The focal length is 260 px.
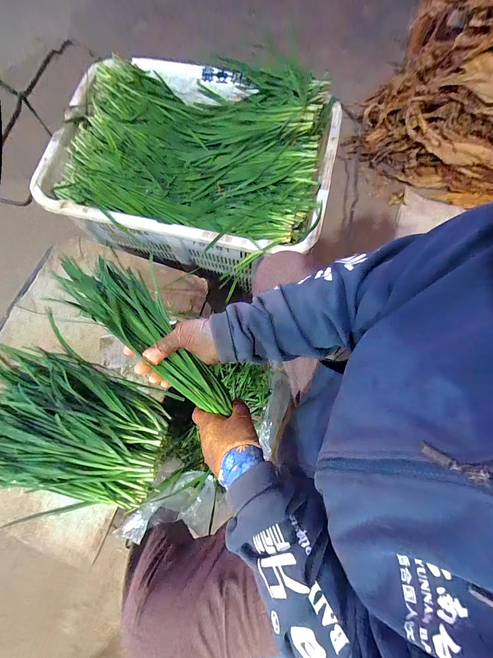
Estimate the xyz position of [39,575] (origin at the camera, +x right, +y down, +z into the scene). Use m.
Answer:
(-0.599, 0.715, 0.752)

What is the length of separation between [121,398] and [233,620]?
0.39 m

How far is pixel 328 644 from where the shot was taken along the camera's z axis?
0.702 ft

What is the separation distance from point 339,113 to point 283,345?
67.3cm

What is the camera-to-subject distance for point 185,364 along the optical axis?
371 millimetres

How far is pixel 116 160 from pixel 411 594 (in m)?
0.88

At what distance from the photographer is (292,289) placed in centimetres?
38.4

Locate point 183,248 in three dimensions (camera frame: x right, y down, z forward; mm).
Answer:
(-166, -213, 688)

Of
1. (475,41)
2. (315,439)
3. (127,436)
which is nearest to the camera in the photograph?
(315,439)

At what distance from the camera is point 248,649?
34.1 cm

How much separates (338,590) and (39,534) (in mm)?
553

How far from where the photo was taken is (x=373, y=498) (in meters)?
0.20

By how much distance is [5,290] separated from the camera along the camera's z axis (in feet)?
2.98

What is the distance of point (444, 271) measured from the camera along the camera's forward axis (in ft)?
0.73

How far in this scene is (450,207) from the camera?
101.7 cm

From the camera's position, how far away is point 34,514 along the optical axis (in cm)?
49.9

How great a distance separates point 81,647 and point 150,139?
4.521 ft

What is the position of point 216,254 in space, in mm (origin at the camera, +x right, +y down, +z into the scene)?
(-79, -194, 674)

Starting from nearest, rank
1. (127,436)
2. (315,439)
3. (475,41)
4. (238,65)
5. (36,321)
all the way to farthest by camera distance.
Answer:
(315,439) → (127,436) → (36,321) → (238,65) → (475,41)

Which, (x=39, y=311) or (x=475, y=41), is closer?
(x=39, y=311)

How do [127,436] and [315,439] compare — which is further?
[127,436]

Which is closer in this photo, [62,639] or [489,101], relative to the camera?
[62,639]

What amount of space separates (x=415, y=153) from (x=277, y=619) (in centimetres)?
134.6
